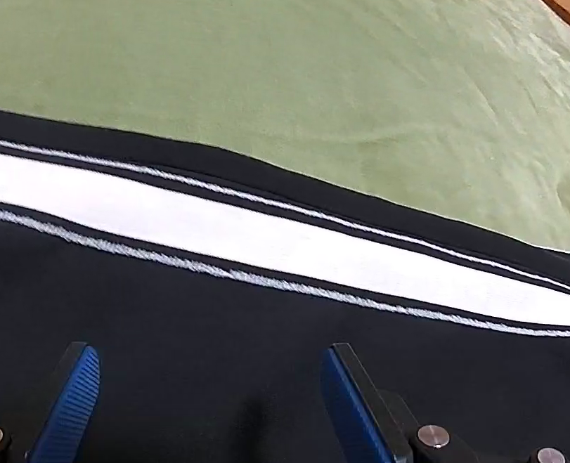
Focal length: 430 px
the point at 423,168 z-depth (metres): 0.32
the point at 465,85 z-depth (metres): 0.43
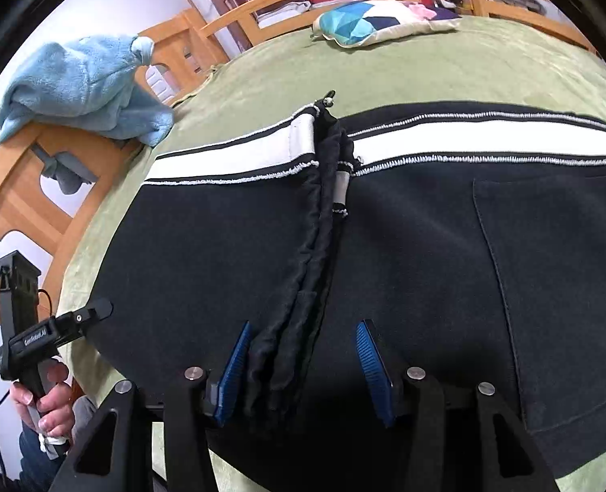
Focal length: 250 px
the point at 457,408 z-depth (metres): 0.06
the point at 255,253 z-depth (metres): 0.16
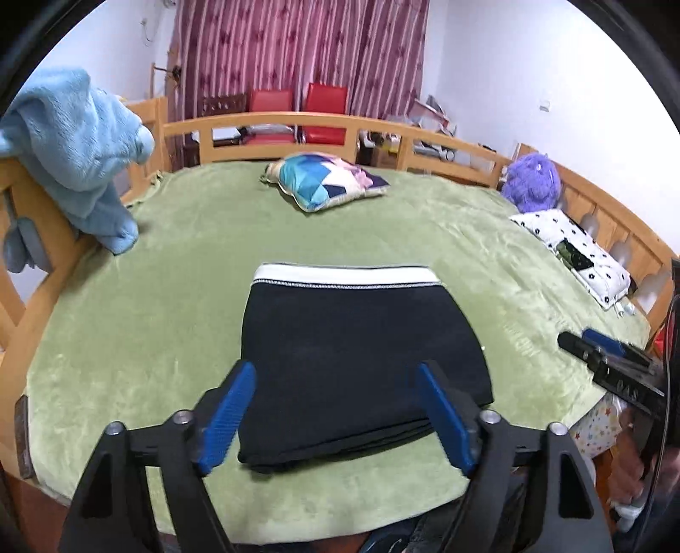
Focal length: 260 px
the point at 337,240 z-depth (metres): 0.62
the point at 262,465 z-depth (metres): 0.21
